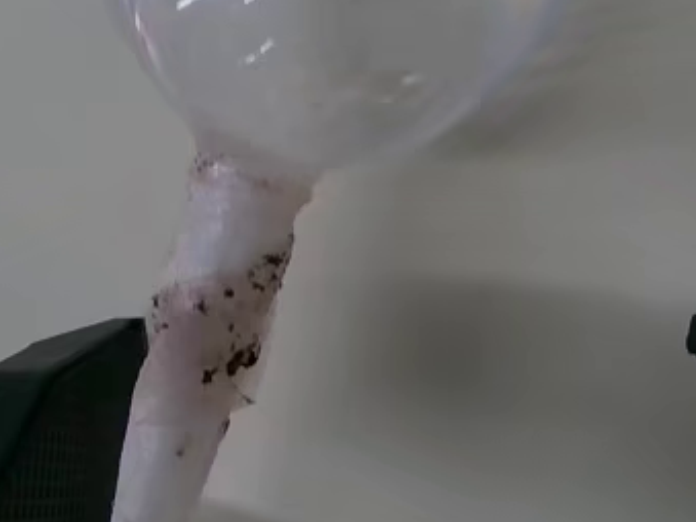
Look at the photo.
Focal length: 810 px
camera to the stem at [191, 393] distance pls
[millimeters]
Around 107 millimeters.
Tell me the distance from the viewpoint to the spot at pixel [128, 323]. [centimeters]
It's about 9.7 centimeters away.
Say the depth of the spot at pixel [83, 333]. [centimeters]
9.3 centimeters or so.
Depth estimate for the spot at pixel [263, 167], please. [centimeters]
11.5 centimeters from the camera.
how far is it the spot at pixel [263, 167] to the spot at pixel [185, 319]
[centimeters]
It's about 2.5 centimeters.
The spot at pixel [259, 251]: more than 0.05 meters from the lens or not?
Yes
